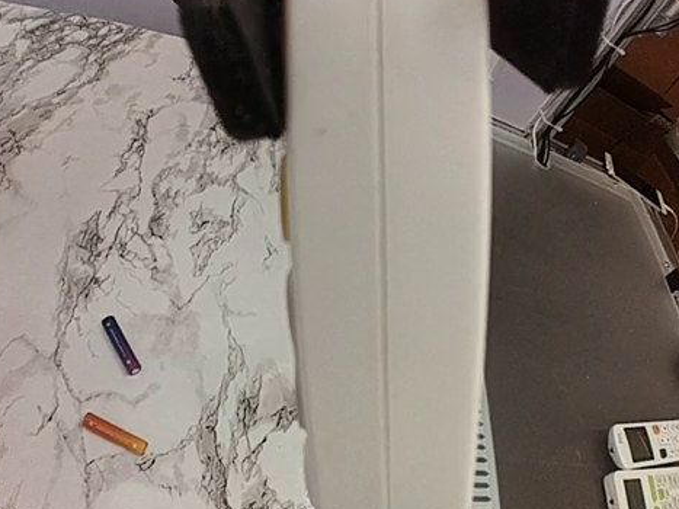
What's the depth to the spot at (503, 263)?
Roughly 49.6 cm from the viewpoint.

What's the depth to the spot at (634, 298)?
Roughly 55.2 cm from the viewpoint.

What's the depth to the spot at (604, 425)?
Roughly 40.8 cm from the viewpoint.

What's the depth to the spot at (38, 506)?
Roughly 22.9 cm from the viewpoint.

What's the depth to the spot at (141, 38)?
Roughly 52.8 cm from the viewpoint.

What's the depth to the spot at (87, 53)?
Roughly 48.1 cm from the viewpoint.

